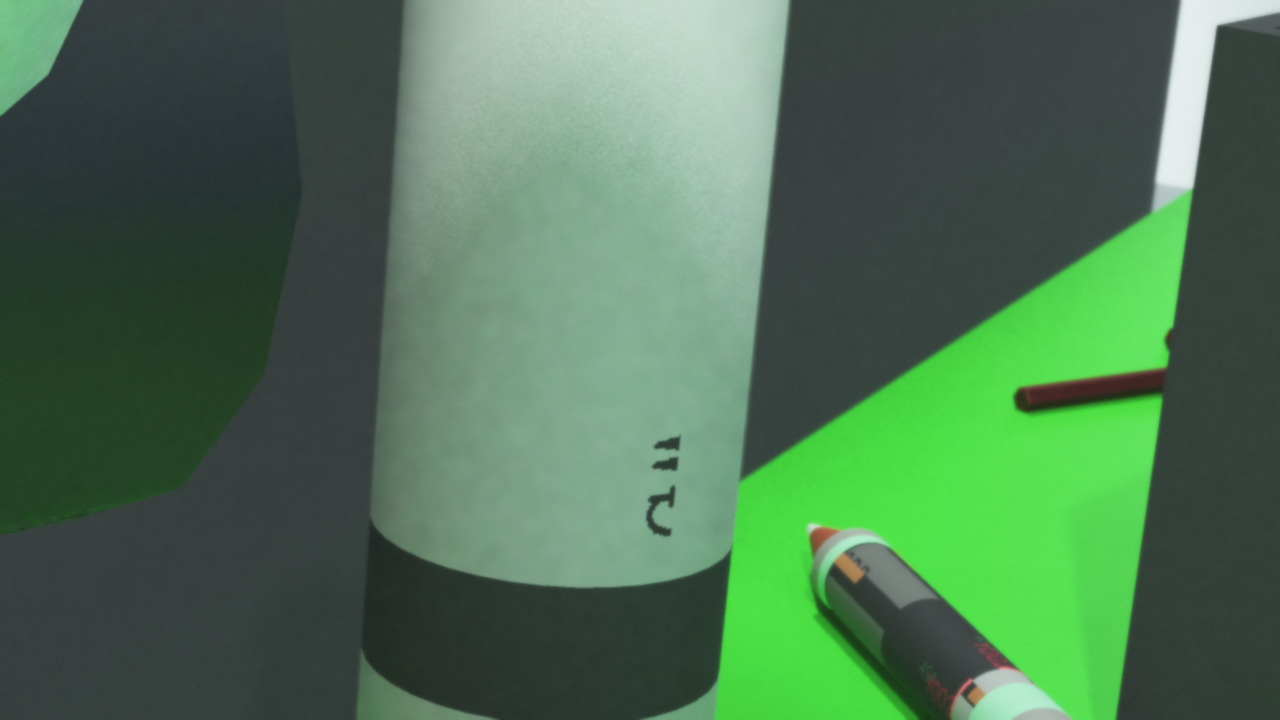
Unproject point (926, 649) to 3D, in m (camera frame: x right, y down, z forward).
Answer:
(0.046, 0.046, 0.456)

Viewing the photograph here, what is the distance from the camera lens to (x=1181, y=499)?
419 millimetres

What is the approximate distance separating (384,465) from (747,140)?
0.228 feet

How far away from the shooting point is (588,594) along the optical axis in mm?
391

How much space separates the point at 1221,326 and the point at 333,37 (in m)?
0.30

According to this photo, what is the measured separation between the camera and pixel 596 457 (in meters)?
0.39

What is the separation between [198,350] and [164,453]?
0.01 metres

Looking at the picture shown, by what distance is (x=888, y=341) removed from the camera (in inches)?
42.58

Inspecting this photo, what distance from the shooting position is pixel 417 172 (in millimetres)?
387

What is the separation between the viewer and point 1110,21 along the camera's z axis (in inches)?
50.78

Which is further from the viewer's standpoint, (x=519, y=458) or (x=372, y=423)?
(x=372, y=423)

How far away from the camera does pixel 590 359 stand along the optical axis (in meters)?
0.38

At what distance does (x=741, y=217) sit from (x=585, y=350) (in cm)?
2.9

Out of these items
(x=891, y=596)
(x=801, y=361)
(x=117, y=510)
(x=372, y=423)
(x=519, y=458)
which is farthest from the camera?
(x=801, y=361)

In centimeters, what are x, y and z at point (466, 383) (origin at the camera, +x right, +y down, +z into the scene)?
(-2.4, 0.3, 38.6)

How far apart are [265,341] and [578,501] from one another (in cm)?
19.6

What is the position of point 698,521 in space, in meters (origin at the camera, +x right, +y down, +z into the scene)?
(0.008, 0.023, 0.398)

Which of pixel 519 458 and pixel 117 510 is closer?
pixel 519 458

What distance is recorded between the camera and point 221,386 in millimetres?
192

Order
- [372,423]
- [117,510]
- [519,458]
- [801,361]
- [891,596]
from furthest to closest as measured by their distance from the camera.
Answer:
[801,361]
[372,423]
[117,510]
[891,596]
[519,458]

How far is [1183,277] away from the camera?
0.41 metres

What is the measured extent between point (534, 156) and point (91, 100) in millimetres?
199

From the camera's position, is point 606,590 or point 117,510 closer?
point 606,590
